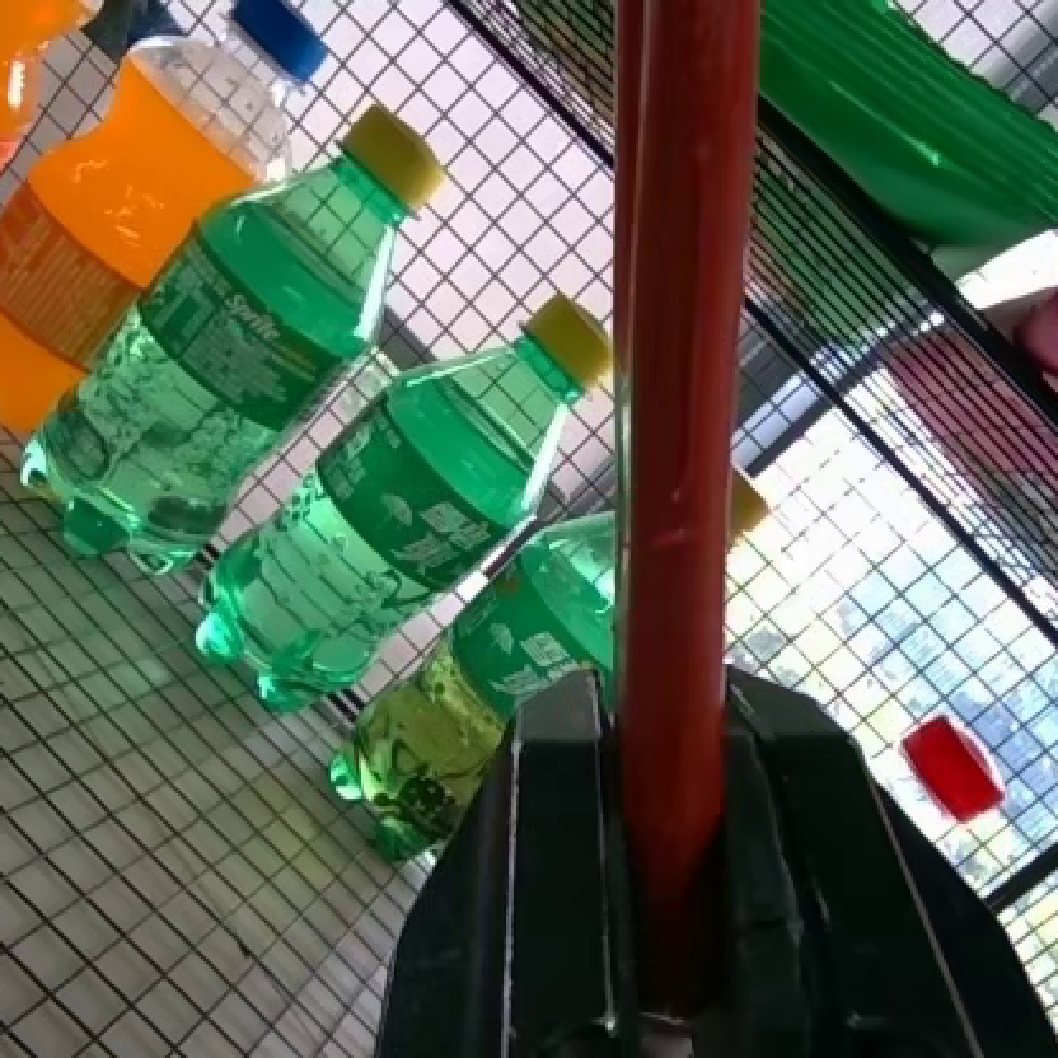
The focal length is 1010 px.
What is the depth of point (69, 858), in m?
0.224
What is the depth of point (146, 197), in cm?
30.7
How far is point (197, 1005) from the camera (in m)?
0.221
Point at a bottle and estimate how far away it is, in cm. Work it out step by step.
Position in the image: (260, 311)
Opposite edges: (69, 545), (411, 132)
Span in the image = √((411 − 69)² + (545 − 132)²) = 536 px
Actual span ≈ 16.4 cm
Distance from the camera = focal length × actual span / span in the image = 1010 × 16.4 / 536 = 30.9 cm
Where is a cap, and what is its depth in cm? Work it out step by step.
Position in the image: (380, 141)
Opposite edges: (356, 121), (436, 192)
Span in the image = √((436 − 356)² + (192 − 121)²) = 107 px
Actual span ≈ 3.0 cm
Distance from the camera = focal length × actual span / span in the image = 1010 × 3.0 / 107 = 28.3 cm
